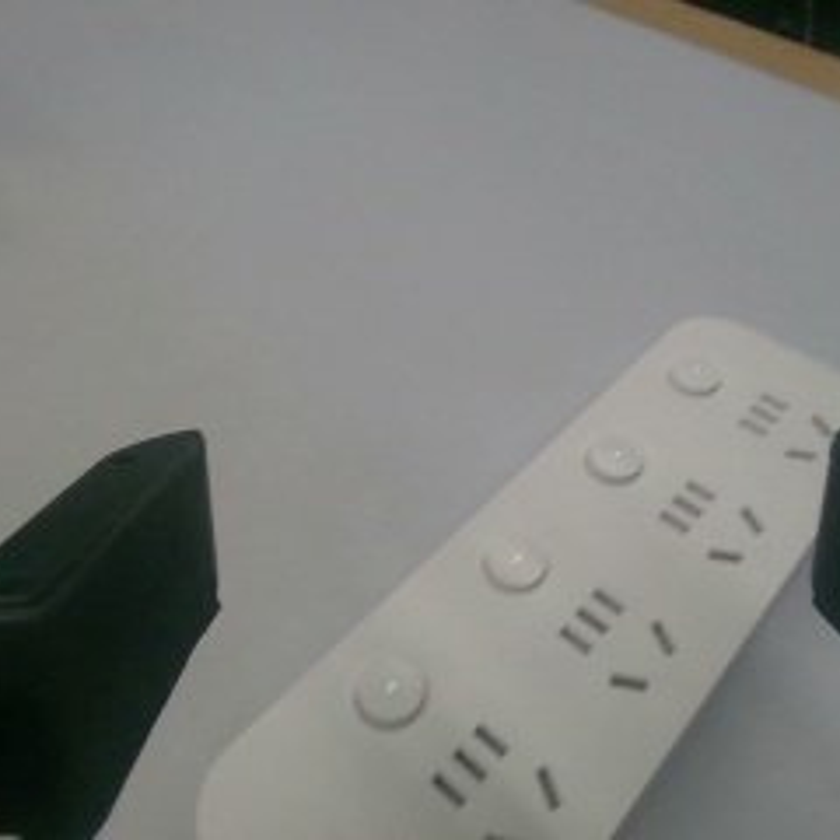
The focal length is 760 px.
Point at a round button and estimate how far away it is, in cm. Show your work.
Location: (390, 691)
Edges: (355, 693), (425, 693)
Size in the image = 425 − 355 = 70 px
Real size ≈ 1.4 cm
Depth = focal length × real size ÷ size in the image = 760 × 1.4 ÷ 70 = 15.2 cm
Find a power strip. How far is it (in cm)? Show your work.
Location: (488, 719)
Edges: (460, 534), (667, 753)
Size in the image = √((667 − 460)² + (753 − 534)²) = 301 px
Real size ≈ 6.5 cm
Depth = focal length × real size ÷ size in the image = 760 × 6.5 ÷ 301 = 16.4 cm
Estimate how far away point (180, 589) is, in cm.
8.6
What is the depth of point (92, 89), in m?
0.414
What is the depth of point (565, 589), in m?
0.174
